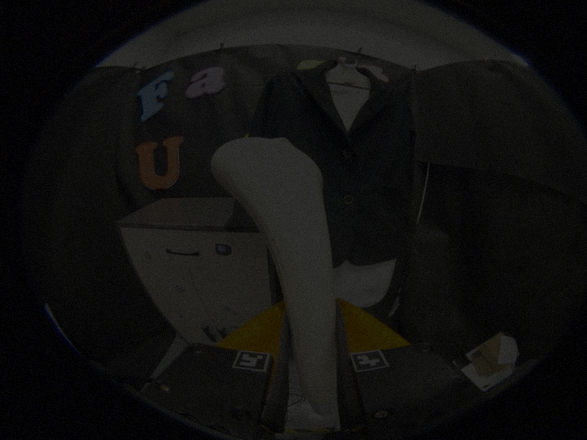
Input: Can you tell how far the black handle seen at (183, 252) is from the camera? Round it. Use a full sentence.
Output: The camera's distance to the black handle seen at (183, 252) comes out to 47 cm.
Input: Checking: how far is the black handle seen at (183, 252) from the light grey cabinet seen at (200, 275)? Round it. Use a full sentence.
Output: The light grey cabinet seen at (200, 275) lies at a distance from the black handle seen at (183, 252) of about 9 cm.
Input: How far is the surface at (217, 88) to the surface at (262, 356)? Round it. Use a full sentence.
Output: A string stretched from the surface at (217, 88) to the surface at (262, 356) would measure 100 cm.
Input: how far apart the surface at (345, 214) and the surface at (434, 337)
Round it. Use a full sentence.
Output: Between the surface at (345, 214) and the surface at (434, 337), the distance is 111 cm.
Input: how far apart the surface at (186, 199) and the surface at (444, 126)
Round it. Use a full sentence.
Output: A string stretched from the surface at (186, 199) to the surface at (444, 126) would measure 121 cm.
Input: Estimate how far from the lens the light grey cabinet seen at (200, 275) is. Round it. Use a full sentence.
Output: The distance between the lens and the light grey cabinet seen at (200, 275) is 51 cm.
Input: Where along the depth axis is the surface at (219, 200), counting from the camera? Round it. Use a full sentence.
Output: The camera sees the surface at (219, 200) at a depth of 68 cm.
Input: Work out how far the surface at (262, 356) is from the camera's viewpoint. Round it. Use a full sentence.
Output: In camera coordinates, the surface at (262, 356) has a depth of 6 cm.
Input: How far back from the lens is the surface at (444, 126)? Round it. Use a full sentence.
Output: Measured from the camera, the surface at (444, 126) is 62 cm away.
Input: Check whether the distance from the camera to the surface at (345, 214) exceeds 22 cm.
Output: Yes.
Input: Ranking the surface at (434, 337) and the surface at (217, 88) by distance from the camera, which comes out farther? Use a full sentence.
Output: Between the surface at (434, 337) and the surface at (217, 88), the object deeper in the scene is the surface at (434, 337).
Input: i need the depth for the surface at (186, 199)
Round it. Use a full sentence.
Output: From the lens, the surface at (186, 199) is about 69 cm away.
